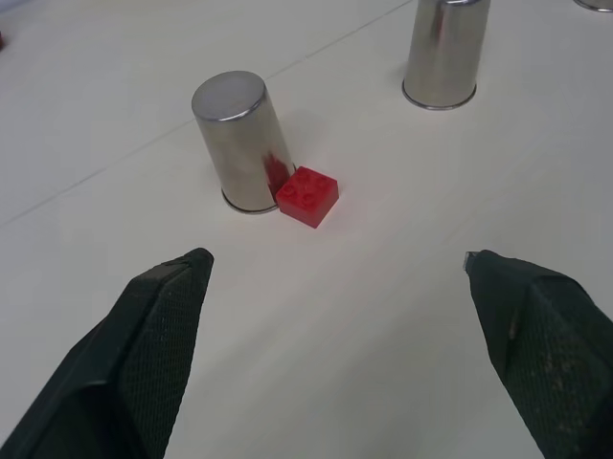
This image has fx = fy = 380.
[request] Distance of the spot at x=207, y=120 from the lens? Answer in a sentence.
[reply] It's roughly 21.5 cm from the lens.
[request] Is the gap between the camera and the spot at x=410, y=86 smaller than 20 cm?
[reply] no
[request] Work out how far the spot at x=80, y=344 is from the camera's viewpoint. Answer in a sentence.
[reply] I'd say 6.2 cm.
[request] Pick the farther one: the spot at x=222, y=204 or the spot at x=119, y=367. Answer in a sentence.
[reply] I think the spot at x=222, y=204.
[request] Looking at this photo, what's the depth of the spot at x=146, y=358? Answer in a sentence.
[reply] It's roughly 6.4 cm from the lens.
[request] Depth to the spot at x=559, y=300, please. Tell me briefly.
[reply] Somewhere near 6.7 cm.
